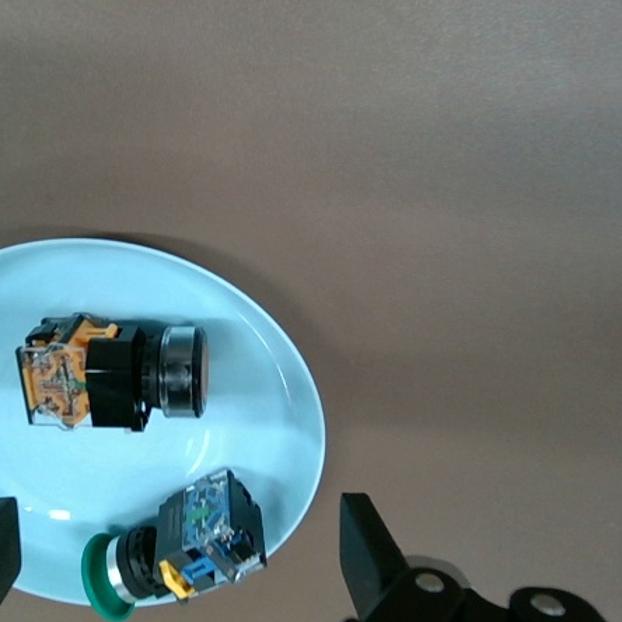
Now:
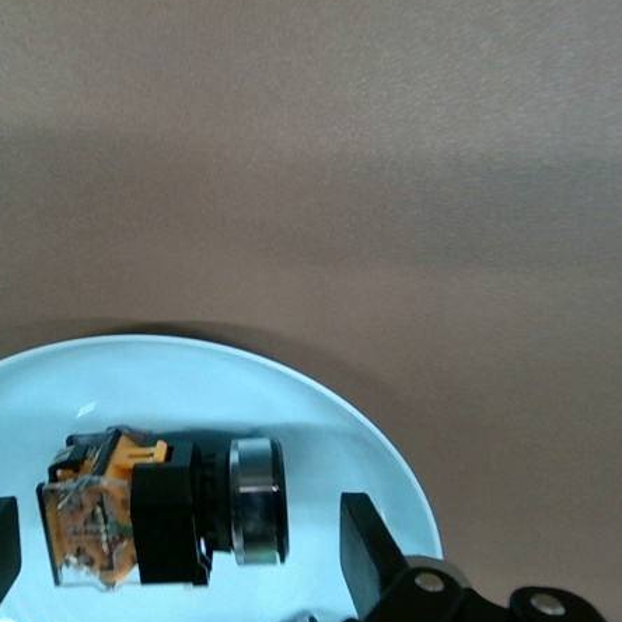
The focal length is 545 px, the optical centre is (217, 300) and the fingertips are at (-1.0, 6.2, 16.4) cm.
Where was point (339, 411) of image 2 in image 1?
[250, 309]
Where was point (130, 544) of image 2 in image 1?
[85, 396]
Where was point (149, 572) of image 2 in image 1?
[98, 418]
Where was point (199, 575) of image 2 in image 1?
[135, 423]
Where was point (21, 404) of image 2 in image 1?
[6, 290]
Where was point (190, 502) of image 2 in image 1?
[130, 368]
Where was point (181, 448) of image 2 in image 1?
[127, 330]
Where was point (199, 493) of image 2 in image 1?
[138, 363]
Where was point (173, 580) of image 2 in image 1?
[116, 425]
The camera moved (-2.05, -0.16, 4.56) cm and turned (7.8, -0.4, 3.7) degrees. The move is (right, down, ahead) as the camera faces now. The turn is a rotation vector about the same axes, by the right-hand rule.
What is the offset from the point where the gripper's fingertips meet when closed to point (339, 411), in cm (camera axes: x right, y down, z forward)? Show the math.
Same point in image 1: (250, 309)
Lens distortion: small
Corrected for the turn = (250, 309) rotated by (-7.8, 0.4, -3.7) degrees = (257, 382)
Shift in x = 257 − 339 = -82 px
Pixels from centre = 257 − 217 = 40 px
Depth = (focal length × move right − pixels from centre × move ahead) ÷ shift = (545 × (-2.05) − 40 × 4.56) ÷ (-82) = (-1117.25 − 182.4) ÷ (-82) = -1299.65 ÷ (-82) = 15.8 cm
Right of the camera = (x − centre x) × depth ÷ focal length = (339 − 217) × 15.8 ÷ 545 = 3.5 cm
Down from the camera = (y − centre y) × depth ÷ focal length = (411 − 300) × 15.8 ÷ 545 = 3.2 cm
From the fingertips = (right, down, depth) − fingertips = (3.5, 3.2, 15.8) − (-1.0, 6.2, 16.4) = (4.5, -3.0, -0.6) cm
If I closed now, would that point be between the fingertips? no
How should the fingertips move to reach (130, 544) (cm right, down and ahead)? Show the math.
Same point in image 1: (85, 396)
Lens distortion: small
Corrected for the turn = (85, 396) rotated by (-7.8, 0.4, -3.7) degrees = (94, 483)
Shift in y = 483 − 544 = -61 px
Pixels from centre = 483 − 300 = 183 px
Depth = (focal length × move down − pixels from centre × move ahead) ÷ shift = (545 × (-0.16) − 183 × 4.56) ÷ (-61) = (-87.2 − 834.48) ÷ (-61) = -921.68 ÷ (-61) = 15.1 cm
Right of the camera = (x − centre x) × depth ÷ focal length = (130 − 217) × 15.1 ÷ 545 = -2.4 cm
Down from the camera = (y − centre y) × depth ÷ focal length = (544 − 300) × 15.1 ÷ 545 = 6.8 cm
From the fingertips = (right, down, depth) − fingertips = (-2.4, 6.8, 15.1) − (-1.0, 6.2, 16.4) = (-1.4, 0.6, -1.3) cm
If I closed now, would that point be between the fingertips? yes
